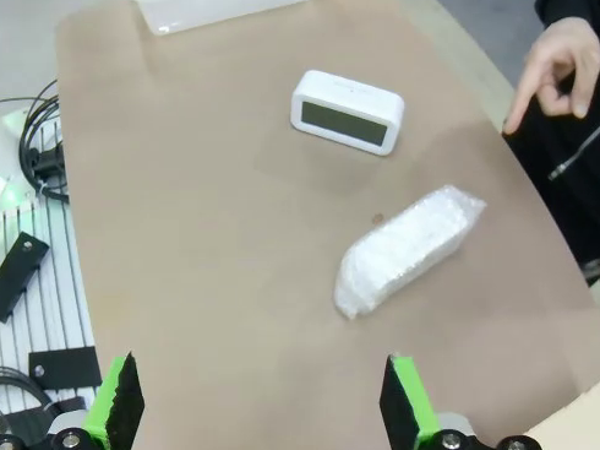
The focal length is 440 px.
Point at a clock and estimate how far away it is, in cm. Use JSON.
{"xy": [339, 109], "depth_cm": 50.5}
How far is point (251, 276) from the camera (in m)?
0.49
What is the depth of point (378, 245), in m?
0.41
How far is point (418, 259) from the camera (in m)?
0.41
